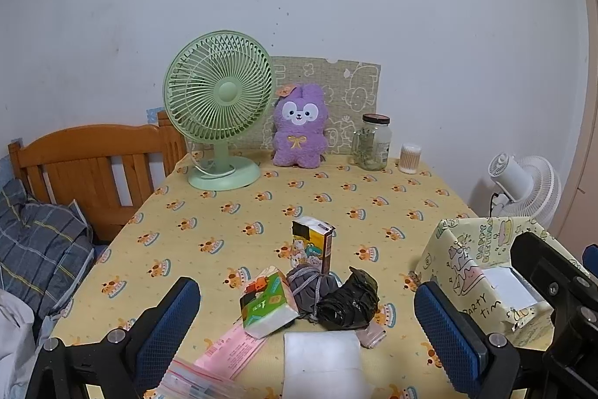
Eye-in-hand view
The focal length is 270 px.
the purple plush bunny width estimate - 131 mm.
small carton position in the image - (312, 243)
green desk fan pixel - (219, 103)
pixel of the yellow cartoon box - (477, 273)
